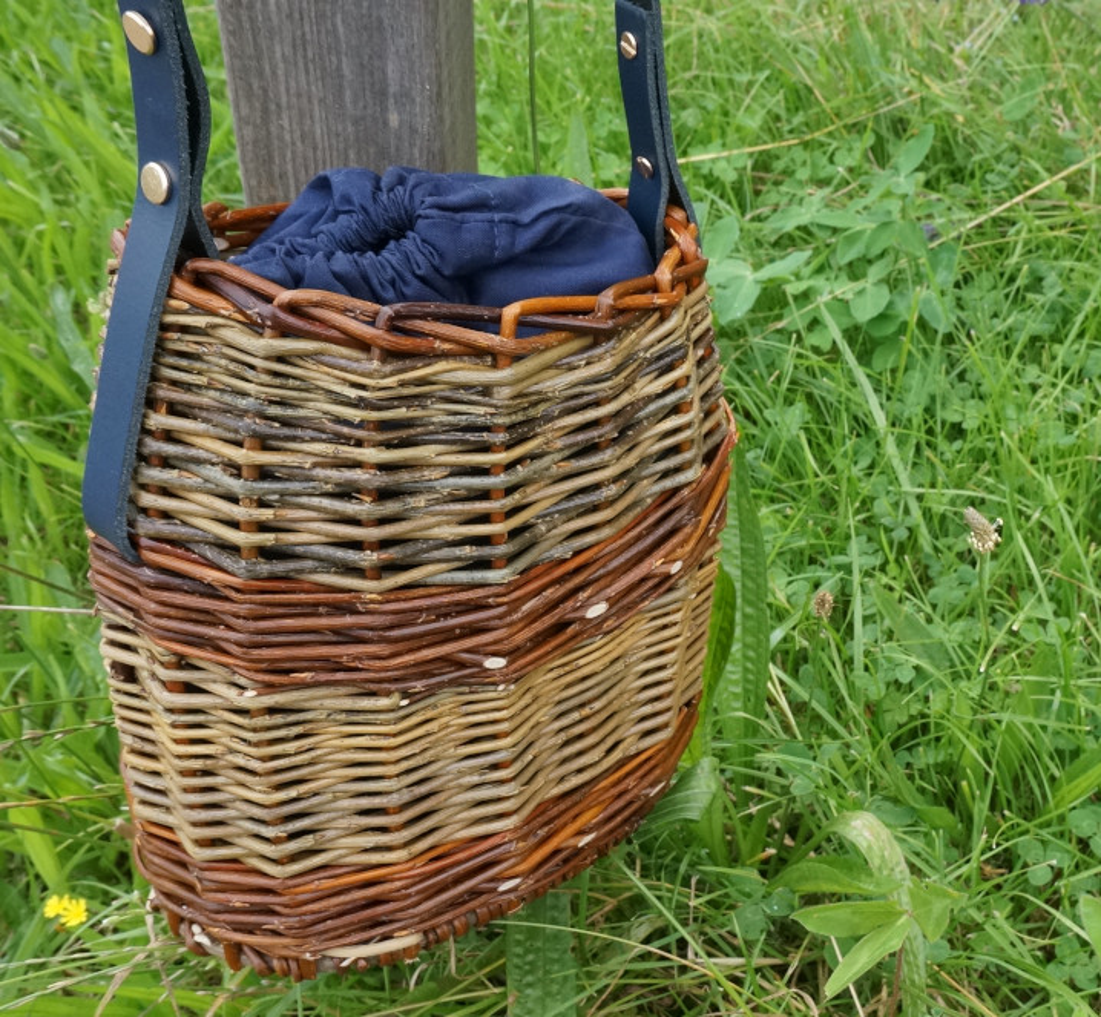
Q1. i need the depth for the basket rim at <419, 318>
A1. ~27.5 inches.

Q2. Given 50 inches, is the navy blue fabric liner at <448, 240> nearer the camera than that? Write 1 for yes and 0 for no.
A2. 1

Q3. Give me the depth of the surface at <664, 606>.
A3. ~31.6 inches.

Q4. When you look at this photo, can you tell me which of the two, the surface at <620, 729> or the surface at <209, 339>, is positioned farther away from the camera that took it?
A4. The surface at <620, 729>.

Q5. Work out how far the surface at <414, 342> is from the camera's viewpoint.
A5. ~26.8 inches.

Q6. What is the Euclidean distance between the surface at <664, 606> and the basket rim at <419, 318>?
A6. ~7.3 inches.

